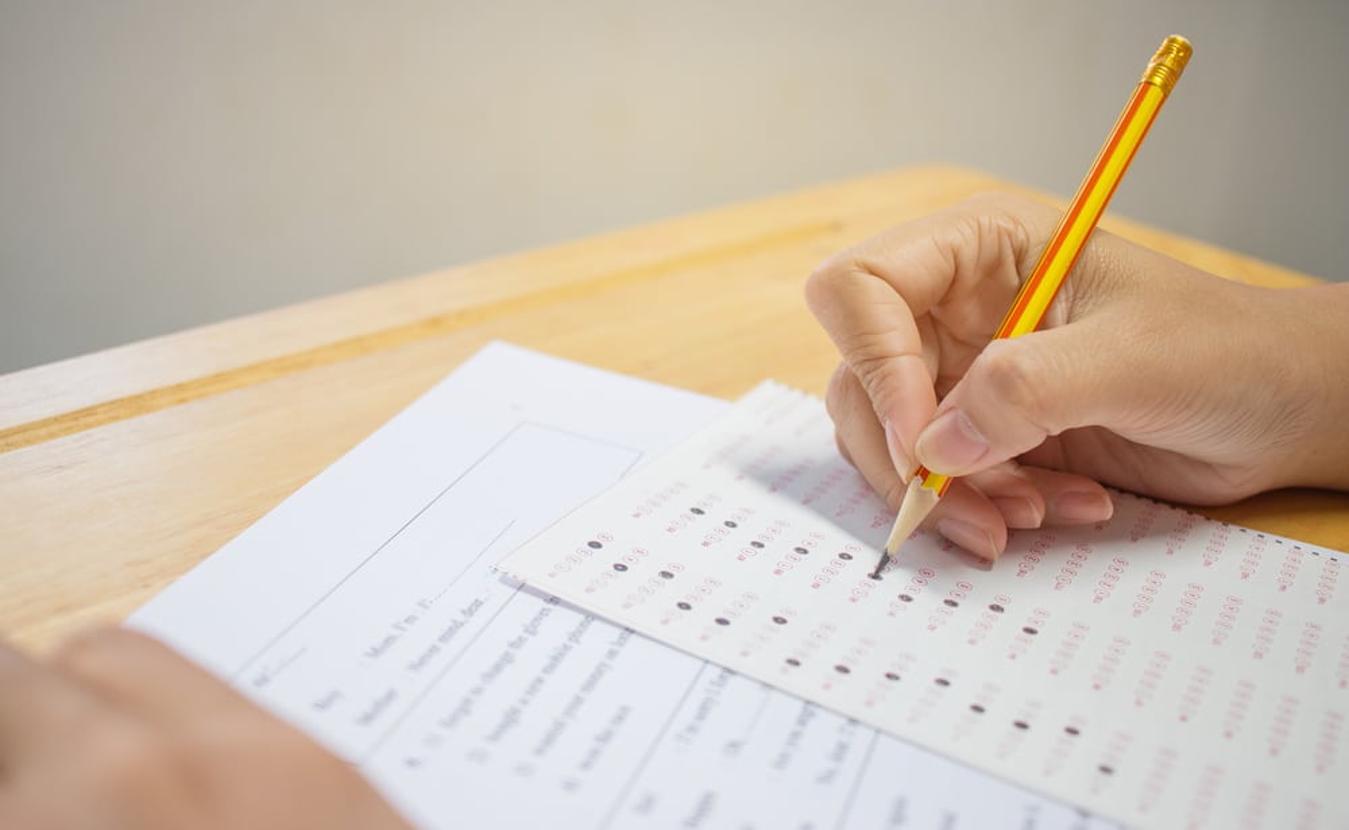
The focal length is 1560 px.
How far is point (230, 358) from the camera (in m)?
0.469
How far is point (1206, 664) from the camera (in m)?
0.344
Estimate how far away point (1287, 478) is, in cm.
41.3
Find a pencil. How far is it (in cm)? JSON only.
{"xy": [1059, 254], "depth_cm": 39.3}
